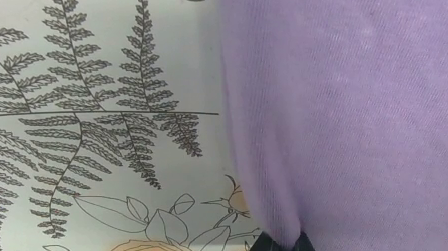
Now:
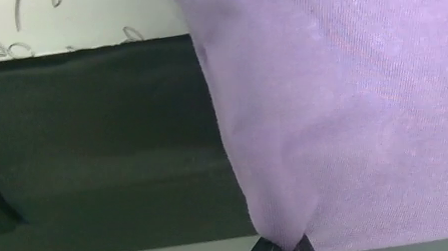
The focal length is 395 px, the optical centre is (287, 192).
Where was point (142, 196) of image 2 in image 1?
out of view
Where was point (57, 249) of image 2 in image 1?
out of view
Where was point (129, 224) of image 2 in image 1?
out of view
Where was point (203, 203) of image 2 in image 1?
out of view
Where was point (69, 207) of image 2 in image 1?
out of view
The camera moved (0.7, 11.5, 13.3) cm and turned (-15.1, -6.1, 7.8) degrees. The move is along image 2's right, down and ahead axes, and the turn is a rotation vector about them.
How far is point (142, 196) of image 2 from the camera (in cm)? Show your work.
Same point in image 1: out of view, so can't triangulate
Estimated depth ~ 18.8 cm
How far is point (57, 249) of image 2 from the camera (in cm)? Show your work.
Same point in image 1: out of view, so can't triangulate
Estimated depth ~ 21.6 cm
